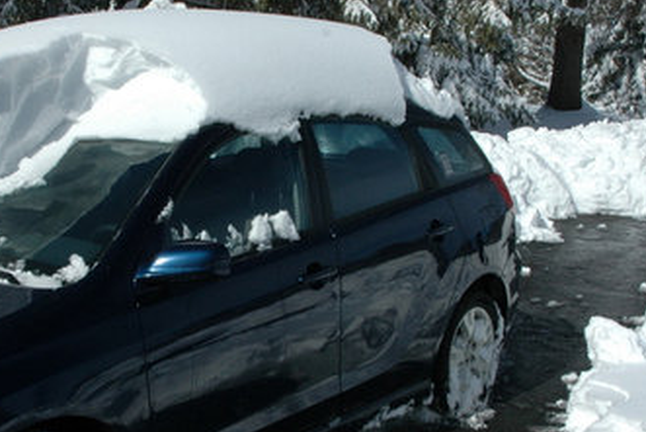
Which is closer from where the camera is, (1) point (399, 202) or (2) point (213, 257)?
(2) point (213, 257)

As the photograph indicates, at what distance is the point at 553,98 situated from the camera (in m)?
24.8

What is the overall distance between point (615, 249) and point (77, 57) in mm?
6745

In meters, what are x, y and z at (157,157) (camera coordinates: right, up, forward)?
(-0.63, 0.22, 3.52)

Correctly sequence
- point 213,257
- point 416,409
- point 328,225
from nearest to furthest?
point 213,257 < point 328,225 < point 416,409

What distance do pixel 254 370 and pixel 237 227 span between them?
543 mm

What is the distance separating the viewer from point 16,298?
298cm

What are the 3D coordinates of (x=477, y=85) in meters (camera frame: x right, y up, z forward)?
(2.62, 2.25, 16.63)

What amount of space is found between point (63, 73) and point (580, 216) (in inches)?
330

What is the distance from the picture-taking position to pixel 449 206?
481 centimetres

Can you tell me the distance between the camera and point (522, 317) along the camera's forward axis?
7034mm

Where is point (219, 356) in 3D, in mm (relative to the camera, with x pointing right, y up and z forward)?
(-373, -507, 3360)

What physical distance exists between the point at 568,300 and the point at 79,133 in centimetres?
481

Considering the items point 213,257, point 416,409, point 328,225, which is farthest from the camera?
point 416,409

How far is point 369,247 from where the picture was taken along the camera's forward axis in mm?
4109

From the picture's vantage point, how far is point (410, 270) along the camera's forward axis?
4.37m

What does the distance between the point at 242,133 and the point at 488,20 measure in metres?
9.97

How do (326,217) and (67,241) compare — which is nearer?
(67,241)

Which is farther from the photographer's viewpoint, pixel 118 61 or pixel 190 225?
pixel 118 61

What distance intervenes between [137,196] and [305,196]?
0.80 m

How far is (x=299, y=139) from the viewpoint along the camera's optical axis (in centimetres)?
396

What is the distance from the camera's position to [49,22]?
446 centimetres

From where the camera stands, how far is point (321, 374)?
12.6ft
